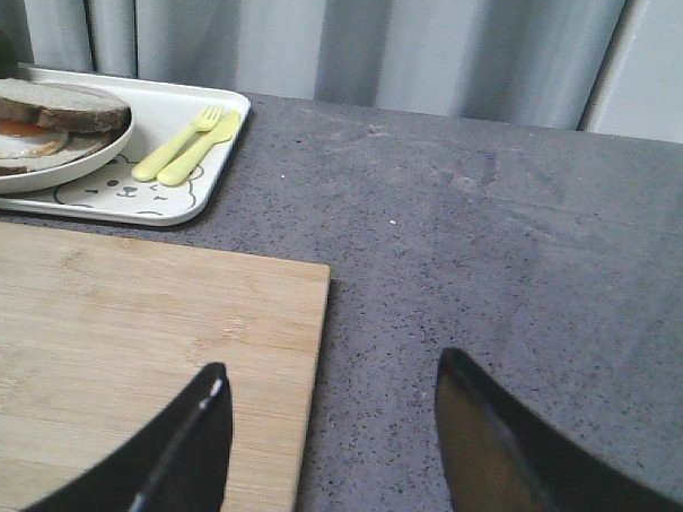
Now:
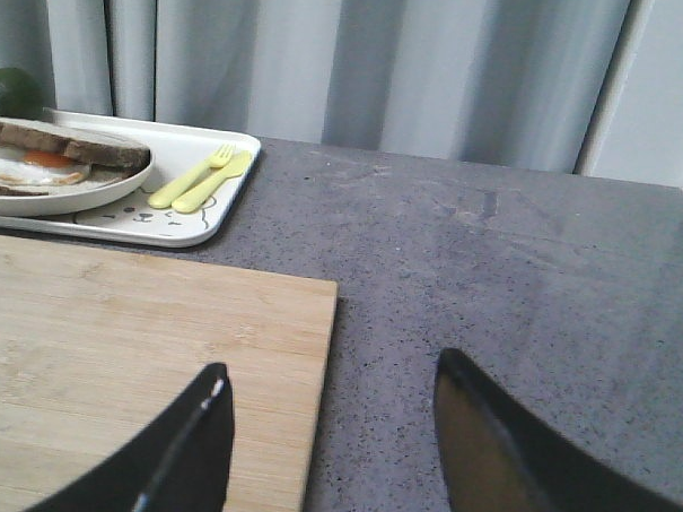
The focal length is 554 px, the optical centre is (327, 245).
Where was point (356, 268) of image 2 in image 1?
[349, 245]
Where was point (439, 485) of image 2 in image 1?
[431, 487]
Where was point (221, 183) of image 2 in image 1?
[209, 150]
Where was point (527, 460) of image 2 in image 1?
on the gripper
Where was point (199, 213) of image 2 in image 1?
[185, 185]
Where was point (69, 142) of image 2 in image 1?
[41, 111]
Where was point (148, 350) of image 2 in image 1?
[134, 349]
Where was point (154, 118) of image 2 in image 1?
[136, 74]
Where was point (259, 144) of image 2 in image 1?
[248, 102]
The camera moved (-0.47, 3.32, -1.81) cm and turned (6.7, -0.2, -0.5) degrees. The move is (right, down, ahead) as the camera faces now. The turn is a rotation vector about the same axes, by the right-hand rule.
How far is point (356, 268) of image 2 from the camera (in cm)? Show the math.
In image 1: (349, 245)
Lens distortion: small
Corrected for the turn = (349, 245) rotated by (-6.7, 0.2, 0.5) degrees = (351, 310)
Shift in y = 310 − 268 = 42 px
Pixels from centre = 310 − 245 = 65 px
Depth = (focal length × move down − pixels from centre × move ahead) / shift = (554 × 3.32 − 65 × (-1.81)) / 42 = (1839.28 − (-117.65)) / 42 = 1956.93 / 42 = 46.6 cm
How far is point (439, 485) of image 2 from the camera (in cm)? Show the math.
In image 1: (431, 487)
Lens distortion: small
Corrected for the turn = (431, 487) rotated by (-6.7, 0.2, 0.5) degrees = (437, 570)
Shift in y = 570 − 485 = 85 px
Pixels from centre = 570 − 245 = 325 px
Depth = (focal length × move down − pixels from centre × move ahead) / shift = (554 × 3.32 − 325 × (-1.81)) / 85 = (1839.28 − (-588.25)) / 85 = 2427.53 / 85 = 28.6 cm
